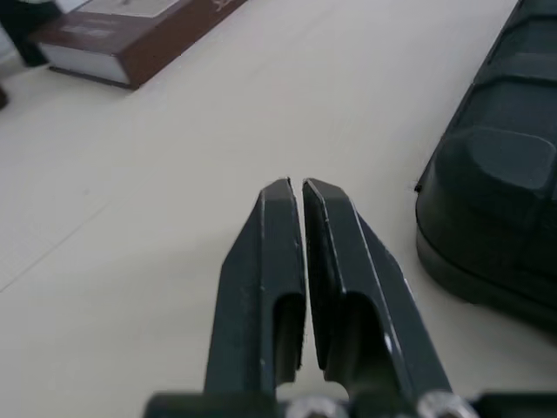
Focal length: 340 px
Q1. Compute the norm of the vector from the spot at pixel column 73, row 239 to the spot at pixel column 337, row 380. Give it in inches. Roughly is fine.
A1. Approx. 9 inches

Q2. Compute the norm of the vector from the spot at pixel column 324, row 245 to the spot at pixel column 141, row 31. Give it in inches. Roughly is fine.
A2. Approx. 15 inches

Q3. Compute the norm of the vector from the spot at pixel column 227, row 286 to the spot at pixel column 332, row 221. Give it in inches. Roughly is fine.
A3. Approx. 1 inch

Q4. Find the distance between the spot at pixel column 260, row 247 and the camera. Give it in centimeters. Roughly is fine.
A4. Approx. 7 centimeters

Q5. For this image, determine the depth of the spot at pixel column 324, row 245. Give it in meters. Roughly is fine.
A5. Approx. 0.07 meters

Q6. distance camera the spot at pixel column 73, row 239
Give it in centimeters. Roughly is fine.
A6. Approx. 24 centimeters

